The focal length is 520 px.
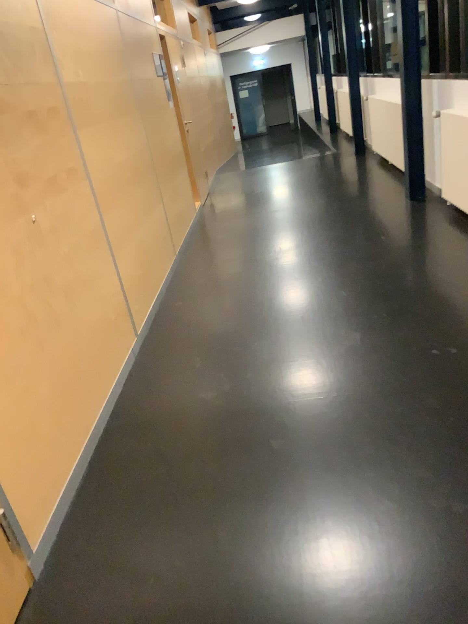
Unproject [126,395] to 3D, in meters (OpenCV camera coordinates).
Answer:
(-0.56, 0.47, 2.73)

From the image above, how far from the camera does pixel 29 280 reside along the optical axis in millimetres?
1984

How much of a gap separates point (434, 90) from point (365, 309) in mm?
2531

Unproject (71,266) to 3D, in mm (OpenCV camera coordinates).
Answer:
(-746, -182, 2375)

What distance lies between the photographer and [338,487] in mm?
1858

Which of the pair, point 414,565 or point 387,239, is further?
point 387,239

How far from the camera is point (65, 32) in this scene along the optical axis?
109 inches

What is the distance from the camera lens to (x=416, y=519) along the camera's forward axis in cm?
167

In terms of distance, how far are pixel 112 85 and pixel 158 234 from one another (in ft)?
3.81

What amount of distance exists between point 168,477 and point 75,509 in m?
0.37

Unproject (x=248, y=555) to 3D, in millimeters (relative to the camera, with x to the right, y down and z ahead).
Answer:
(51, 812, 1672)

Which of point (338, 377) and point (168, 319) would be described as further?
point (168, 319)

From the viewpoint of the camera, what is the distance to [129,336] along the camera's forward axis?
122 inches

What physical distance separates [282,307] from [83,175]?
1.47 m

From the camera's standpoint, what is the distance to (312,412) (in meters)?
2.30

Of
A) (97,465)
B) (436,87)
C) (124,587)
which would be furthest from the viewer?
(436,87)

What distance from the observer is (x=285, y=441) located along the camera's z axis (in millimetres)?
2154

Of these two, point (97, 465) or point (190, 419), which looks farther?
point (190, 419)

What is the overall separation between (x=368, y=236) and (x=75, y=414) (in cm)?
295

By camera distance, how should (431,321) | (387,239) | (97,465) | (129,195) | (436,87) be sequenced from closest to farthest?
(97,465)
(431,321)
(129,195)
(387,239)
(436,87)

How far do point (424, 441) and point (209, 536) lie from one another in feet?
2.91

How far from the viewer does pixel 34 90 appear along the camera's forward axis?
90.7 inches

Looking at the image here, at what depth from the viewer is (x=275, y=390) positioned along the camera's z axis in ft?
8.23
